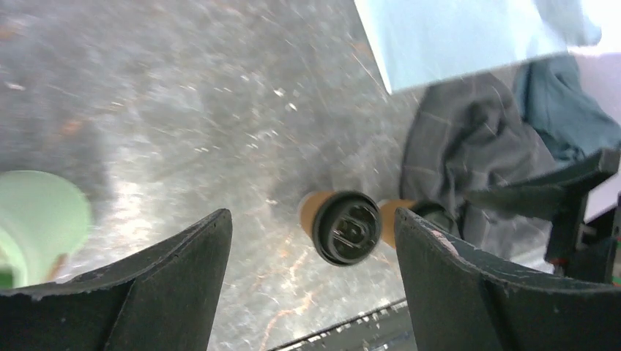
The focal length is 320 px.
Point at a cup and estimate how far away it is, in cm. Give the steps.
Position in the image: (339, 213)
Opposite edges: (339, 192), (341, 265)
Span in pixels = √((341 − 339)² + (265 − 192)²) = 73 px
True span ≈ 8.5 cm
Distance from the camera = focal length × true span ÷ span in pixels = 320 × 8.5 ÷ 73 = 37.3 cm
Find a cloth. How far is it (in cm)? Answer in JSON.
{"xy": [576, 129], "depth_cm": 53.7}
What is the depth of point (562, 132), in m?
0.545
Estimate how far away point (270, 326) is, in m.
0.442
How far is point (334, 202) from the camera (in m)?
0.353
